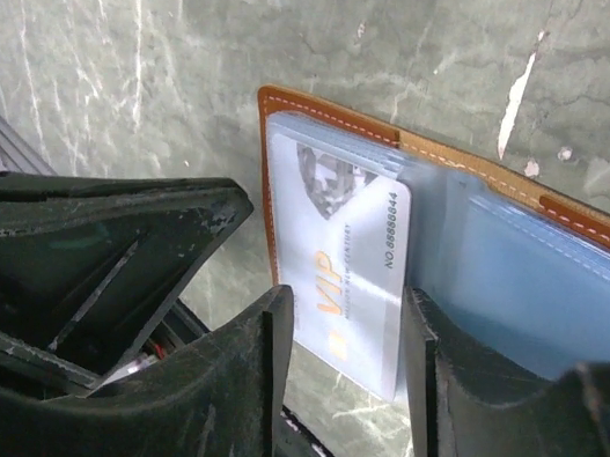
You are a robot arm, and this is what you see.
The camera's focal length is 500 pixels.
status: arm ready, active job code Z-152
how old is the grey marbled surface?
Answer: can't tell its age from a photo
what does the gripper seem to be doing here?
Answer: it seems to be handling a white vip card in a clear plastic sleeve, maybe sliding it in or out.
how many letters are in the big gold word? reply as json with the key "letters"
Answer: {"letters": 3}
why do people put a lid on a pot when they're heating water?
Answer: it keeps the heat in so the water boils faster.
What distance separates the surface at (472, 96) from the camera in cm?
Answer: roughly 11.6 cm
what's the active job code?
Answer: it's Z-152
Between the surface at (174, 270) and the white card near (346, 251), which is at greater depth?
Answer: the surface at (174, 270)
